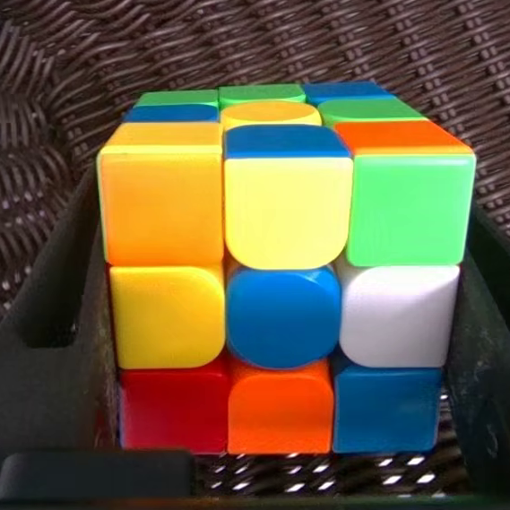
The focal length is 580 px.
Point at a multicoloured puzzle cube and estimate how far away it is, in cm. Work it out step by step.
Pixel: (288, 188)
Opposite edges: (109, 271), (458, 266)
Apparent size = sqrt((458 - 109)^2 + (271 - 266)^2) = 349 px
Real size ≈ 6.0 cm
Depth = focal length * real size / apparent size = 580 * 6.0 / 349 = 10.0 cm
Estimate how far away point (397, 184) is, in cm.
9.3
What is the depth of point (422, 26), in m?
0.202
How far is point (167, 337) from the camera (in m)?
0.104
